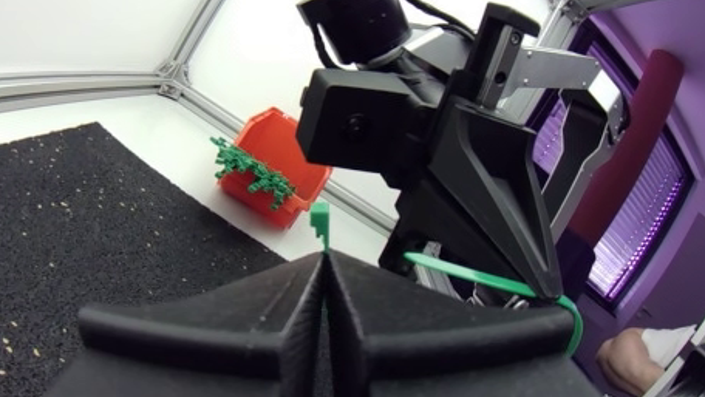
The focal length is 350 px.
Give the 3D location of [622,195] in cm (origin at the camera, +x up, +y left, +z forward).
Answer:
(-3.5, -190.7, 193.8)

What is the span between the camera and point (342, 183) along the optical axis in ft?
2.714

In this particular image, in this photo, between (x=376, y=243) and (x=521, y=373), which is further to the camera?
(x=376, y=243)

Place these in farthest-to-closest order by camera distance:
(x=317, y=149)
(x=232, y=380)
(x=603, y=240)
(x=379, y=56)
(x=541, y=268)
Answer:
(x=603, y=240)
(x=379, y=56)
(x=317, y=149)
(x=541, y=268)
(x=232, y=380)

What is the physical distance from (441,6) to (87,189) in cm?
76.4

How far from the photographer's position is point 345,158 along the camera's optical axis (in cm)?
17.6

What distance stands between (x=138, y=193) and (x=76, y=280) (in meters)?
0.164

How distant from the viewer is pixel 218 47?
727mm

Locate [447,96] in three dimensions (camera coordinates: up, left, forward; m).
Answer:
(0.046, -0.044, 0.153)

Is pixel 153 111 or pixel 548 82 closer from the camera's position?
pixel 548 82

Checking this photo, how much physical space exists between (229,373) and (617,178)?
2666 millimetres

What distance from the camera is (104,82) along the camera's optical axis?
466mm

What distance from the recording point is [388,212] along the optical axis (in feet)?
2.782

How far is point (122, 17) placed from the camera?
1.498 ft

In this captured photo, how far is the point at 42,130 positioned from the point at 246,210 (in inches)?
12.73

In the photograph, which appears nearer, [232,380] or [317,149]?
[232,380]

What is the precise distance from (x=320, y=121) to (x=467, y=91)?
71 mm

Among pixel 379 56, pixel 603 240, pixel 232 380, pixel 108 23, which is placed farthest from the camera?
pixel 603 240

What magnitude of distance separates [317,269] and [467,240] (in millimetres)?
70

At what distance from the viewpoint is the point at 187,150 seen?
0.554 m

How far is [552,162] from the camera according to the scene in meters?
2.624

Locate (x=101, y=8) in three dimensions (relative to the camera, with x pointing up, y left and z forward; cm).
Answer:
(29.4, 39.6, 38.8)

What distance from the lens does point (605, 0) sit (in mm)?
543
